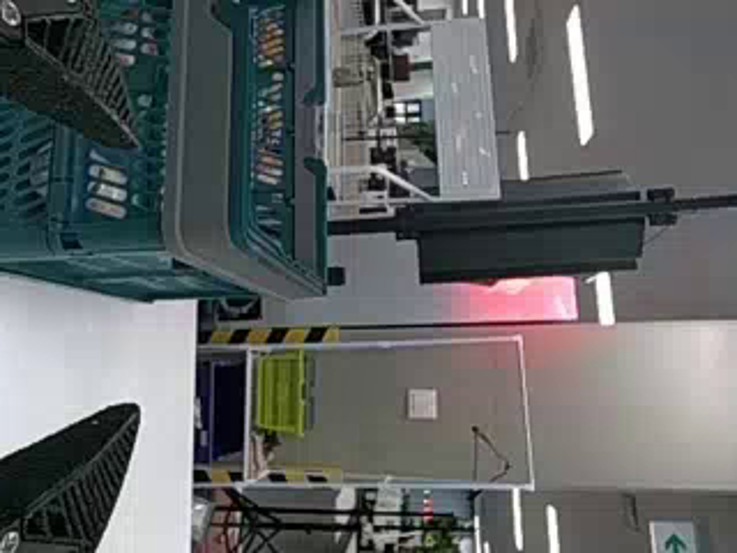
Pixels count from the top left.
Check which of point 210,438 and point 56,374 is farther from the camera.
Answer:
point 210,438
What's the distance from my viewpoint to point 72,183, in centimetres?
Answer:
around 35 centimeters
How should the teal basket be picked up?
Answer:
Grip it firmly by its rim or handle and keep it level so that nothing inside tips out.
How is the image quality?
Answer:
The image is rather soft and low in resolution, with bright ceiling lights and a pinkish-red glow in the background.
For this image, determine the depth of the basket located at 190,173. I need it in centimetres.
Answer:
around 33 centimeters
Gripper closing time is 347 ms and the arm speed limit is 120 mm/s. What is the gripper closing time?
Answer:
347 ms
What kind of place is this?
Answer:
It looks like an indoor workspace or lab with a white tabletop in the foreground.
